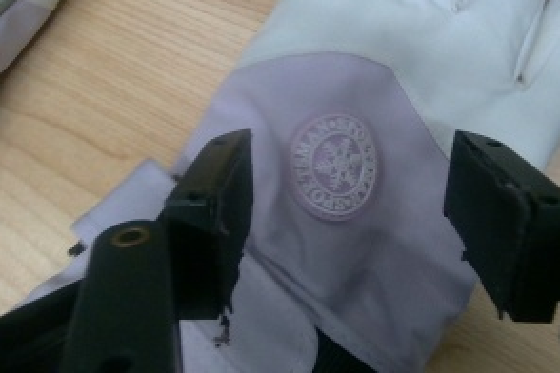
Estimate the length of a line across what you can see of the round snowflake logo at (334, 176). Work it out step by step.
True size ≈ 2.8 cm
Opposite edges: (334, 115), (334, 219)
Apparent size = 219 - 115 = 104 px
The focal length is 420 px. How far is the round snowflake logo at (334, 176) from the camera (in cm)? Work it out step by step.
Depth = focal length · true size / apparent size = 420 · 2.8 / 104 = 11.3 cm
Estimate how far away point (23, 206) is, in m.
0.153
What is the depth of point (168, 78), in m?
0.167
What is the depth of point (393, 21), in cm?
12.2
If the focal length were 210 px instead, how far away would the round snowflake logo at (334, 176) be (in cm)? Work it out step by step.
Depth = focal length · true size / apparent size = 210 · 2.8 / 104 = 5.7 cm
